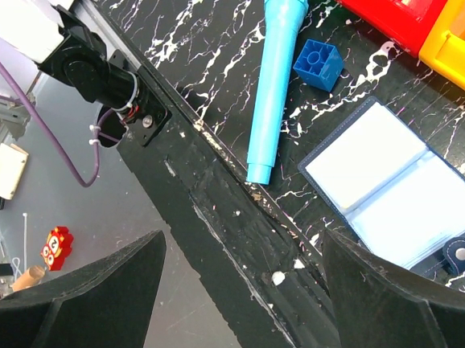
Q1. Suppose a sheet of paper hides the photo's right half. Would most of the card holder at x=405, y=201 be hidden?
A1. yes

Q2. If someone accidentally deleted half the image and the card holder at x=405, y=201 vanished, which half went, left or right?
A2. right

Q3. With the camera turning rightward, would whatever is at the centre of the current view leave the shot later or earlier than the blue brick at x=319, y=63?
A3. earlier

